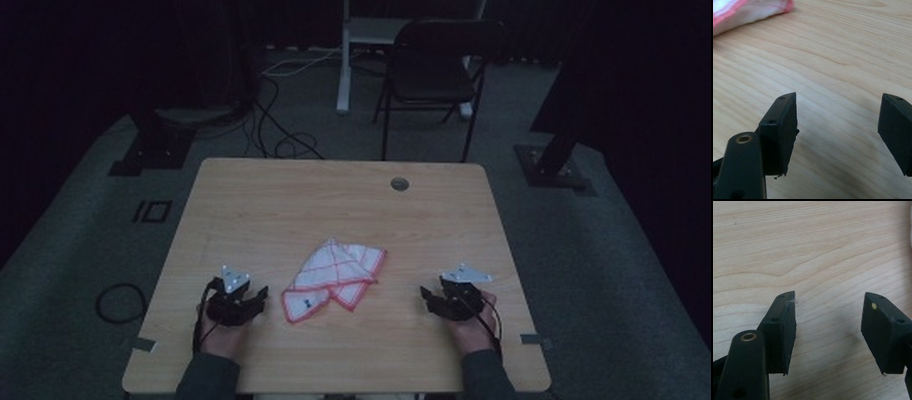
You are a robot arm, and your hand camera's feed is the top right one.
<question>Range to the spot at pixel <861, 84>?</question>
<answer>13.5 cm</answer>
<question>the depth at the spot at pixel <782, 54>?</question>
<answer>15.3 cm</answer>
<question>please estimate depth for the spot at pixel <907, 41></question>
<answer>15.6 cm</answer>
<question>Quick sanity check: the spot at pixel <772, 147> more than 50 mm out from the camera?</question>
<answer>yes</answer>
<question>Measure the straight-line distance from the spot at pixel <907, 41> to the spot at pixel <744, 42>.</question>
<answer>14.5 cm</answer>
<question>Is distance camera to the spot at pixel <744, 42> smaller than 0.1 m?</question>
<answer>no</answer>
